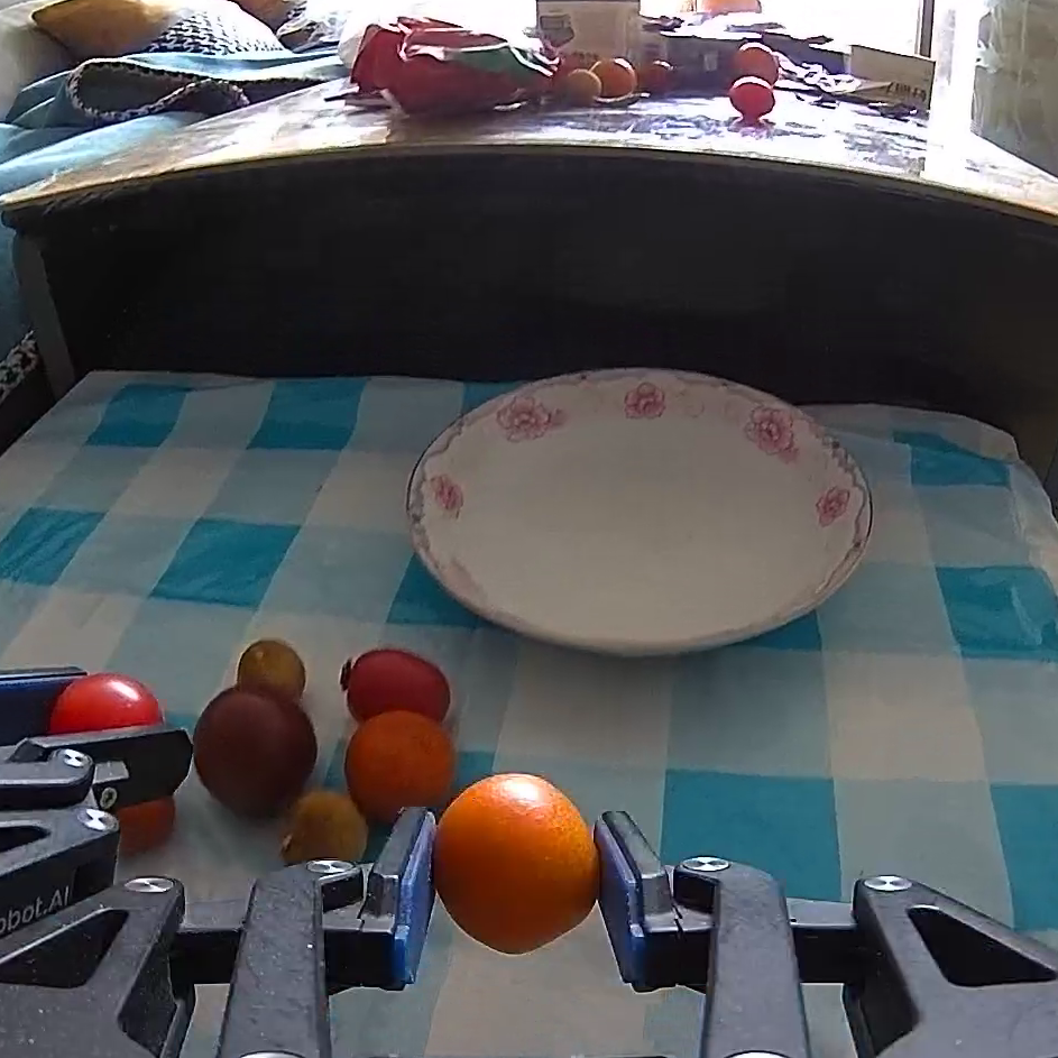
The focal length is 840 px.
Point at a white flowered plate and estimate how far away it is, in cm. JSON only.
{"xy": [632, 513], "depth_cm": 33.8}
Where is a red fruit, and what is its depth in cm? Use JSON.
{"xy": [383, 680], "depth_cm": 26.0}
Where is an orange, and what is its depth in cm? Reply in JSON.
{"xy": [514, 863], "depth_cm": 12.5}
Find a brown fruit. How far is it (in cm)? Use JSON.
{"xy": [251, 741], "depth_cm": 23.7}
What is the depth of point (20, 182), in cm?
42.1
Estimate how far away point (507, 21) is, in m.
0.760
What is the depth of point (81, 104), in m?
0.576
